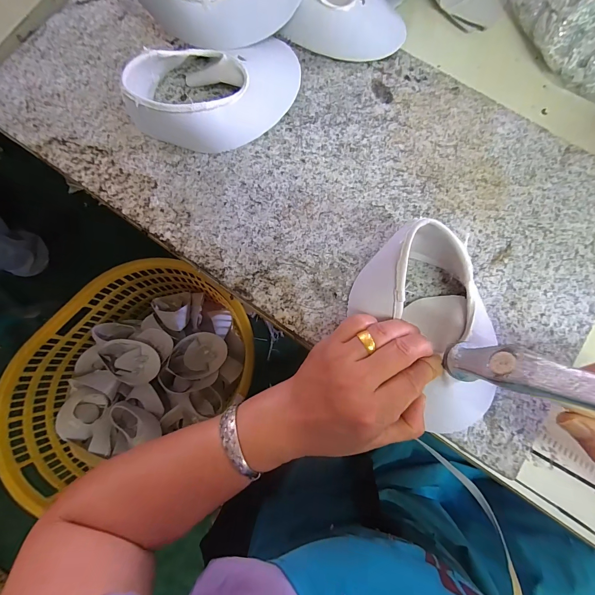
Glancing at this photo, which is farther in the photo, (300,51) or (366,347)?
(300,51)

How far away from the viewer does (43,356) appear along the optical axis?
2.536 feet

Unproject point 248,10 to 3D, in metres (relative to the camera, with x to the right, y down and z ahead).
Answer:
(-0.043, -0.252, 0.271)

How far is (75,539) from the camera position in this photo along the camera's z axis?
0.23 meters

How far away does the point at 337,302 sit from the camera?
267 mm

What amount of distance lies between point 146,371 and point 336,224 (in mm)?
716

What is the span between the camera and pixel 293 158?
0.29 m

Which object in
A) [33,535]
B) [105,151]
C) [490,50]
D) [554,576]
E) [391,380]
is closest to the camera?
[391,380]

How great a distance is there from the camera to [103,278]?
2.522ft

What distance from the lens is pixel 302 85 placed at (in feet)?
1.01

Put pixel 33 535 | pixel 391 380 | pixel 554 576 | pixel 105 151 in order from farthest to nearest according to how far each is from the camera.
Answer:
pixel 554 576
pixel 105 151
pixel 33 535
pixel 391 380

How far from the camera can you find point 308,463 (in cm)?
39.5

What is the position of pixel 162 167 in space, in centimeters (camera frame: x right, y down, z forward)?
(-12.7, -12.2, 29.0)

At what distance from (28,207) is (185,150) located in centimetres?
115.0

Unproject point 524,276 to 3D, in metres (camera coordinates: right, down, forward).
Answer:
(0.199, -0.018, 0.271)

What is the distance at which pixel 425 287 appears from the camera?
26.9 cm

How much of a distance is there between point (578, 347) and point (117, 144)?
44.9 centimetres

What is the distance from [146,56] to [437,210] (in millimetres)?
281

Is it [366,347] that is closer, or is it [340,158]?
[366,347]

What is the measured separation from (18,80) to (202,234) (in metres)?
0.25

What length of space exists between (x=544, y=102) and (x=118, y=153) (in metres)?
0.45

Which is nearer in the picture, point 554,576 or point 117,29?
point 117,29

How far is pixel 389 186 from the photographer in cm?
28.7
